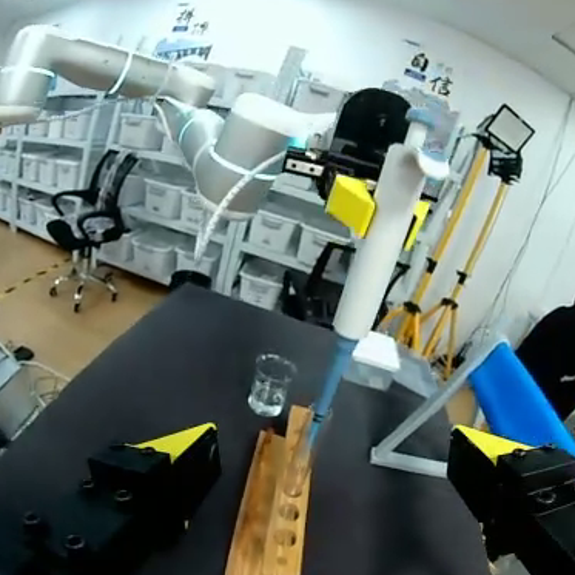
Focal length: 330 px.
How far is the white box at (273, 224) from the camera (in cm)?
195.6
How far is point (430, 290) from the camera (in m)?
2.47
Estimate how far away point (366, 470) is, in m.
0.47
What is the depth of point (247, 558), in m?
0.28
